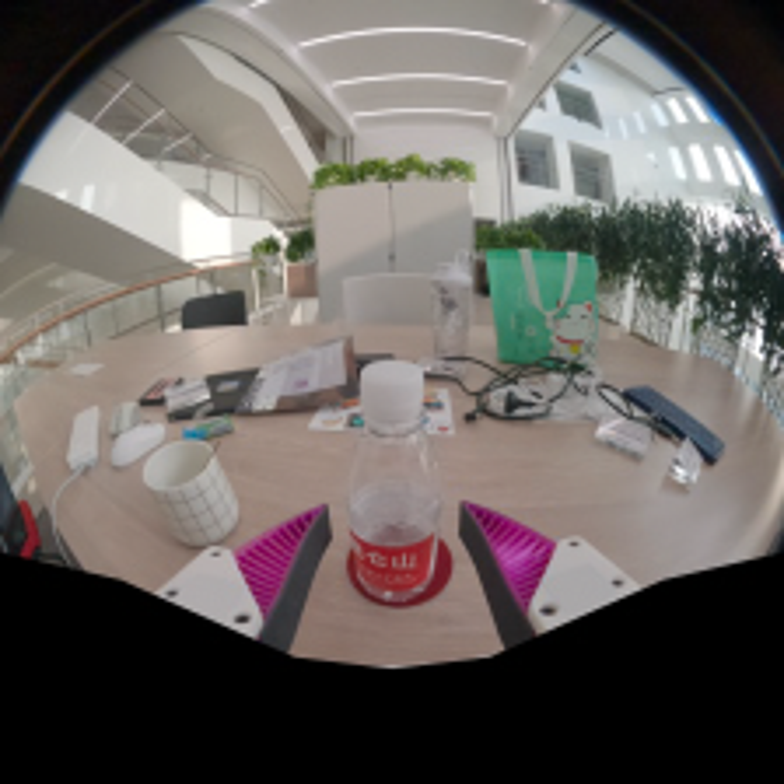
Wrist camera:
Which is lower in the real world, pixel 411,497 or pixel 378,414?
pixel 411,497
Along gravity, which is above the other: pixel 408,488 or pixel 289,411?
pixel 408,488
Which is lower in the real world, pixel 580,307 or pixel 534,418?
pixel 534,418
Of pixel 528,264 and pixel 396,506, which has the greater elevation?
pixel 528,264
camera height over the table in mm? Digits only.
232
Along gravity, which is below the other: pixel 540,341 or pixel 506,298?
pixel 540,341
